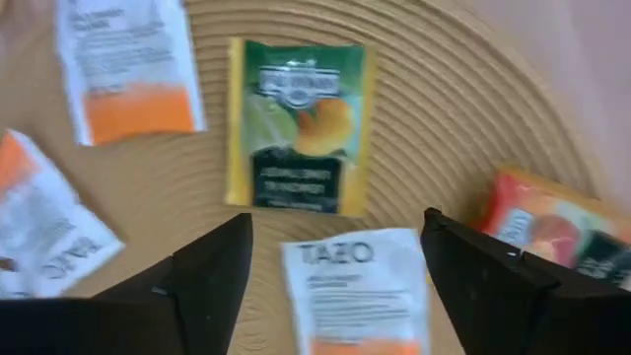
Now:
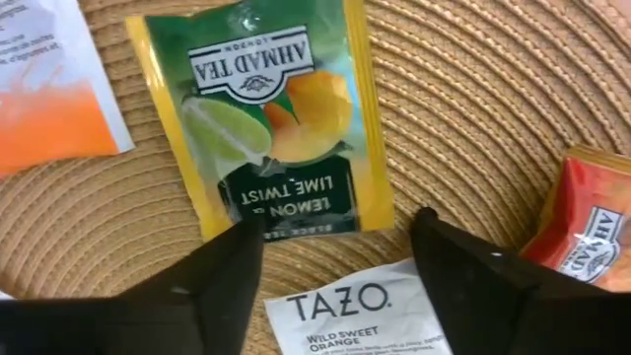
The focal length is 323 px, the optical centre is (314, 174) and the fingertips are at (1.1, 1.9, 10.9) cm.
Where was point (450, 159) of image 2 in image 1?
[411, 170]
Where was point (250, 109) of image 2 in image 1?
[289, 111]
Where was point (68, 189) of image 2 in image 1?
[155, 154]
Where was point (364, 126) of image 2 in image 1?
[357, 142]
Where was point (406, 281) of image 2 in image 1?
[387, 244]
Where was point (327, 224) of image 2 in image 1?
[318, 204]
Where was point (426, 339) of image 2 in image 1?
[396, 290]
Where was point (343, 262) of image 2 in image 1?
[334, 225]
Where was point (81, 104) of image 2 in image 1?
[177, 98]
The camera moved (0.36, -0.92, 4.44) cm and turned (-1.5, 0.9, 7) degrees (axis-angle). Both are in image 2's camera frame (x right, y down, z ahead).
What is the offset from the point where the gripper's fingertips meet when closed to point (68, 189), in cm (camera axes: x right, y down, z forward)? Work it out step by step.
Same point in image 1: (155, 154)
Lens distortion: small
With the camera's turn undone = (155, 154) rotated by (1.5, -0.9, -7) degrees = (147, 165)
Disparity in x = 147 - 68 = 79 px
Pixels from centre = 147 - 314 = -167 px
Depth = (focal length * move right - pixels from centre * move ahead) / disparity = (323 * 0.36 - (-167) * 4.44) / 79 = (116.28 - (-741.48)) / 79 = 857.76 / 79 = 10.9 cm
Right of the camera ~ -8.5 cm
Down from the camera ~ 0.5 cm
Offset = (right, down, depth) - fingertips = (-8.5, 0.5, 10.9) - (1.1, 1.9, 10.9) = (-9.6, -1.4, 0.0) cm
Would the fingertips close on that exact spot? no
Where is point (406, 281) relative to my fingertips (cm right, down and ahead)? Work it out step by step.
Same point in image 1: (387, 244)
Lens distortion: small
With the camera's turn undone = (387, 244) rotated by (1.5, -0.9, -7) degrees = (389, 226)
Disparity in y = 226 - 281 = -55 px
Pixels from centre = 226 - 174 = 52 px
Depth = (focal length * move down - pixels from centre * move ahead) / disparity = (323 * (-0.92) - 52 * 4.44) / (-55) = (-297.16 - 230.88) / (-55) = -528.04 / (-55) = 9.6 cm
Right of the camera = (x - centre x) * depth / focal length = (406 - 314) * 9.6 / 323 = 2.7 cm
Down from the camera = (y - centre y) * depth / focal length = (281 - 174) * 9.6 / 323 = 3.2 cm
Offset = (right, down, depth) - fingertips = (2.7, 3.2, 9.6) - (1.1, 1.9, 10.9) = (1.6, 1.3, -1.3) cm
Would the fingertips close on that exact spot? yes
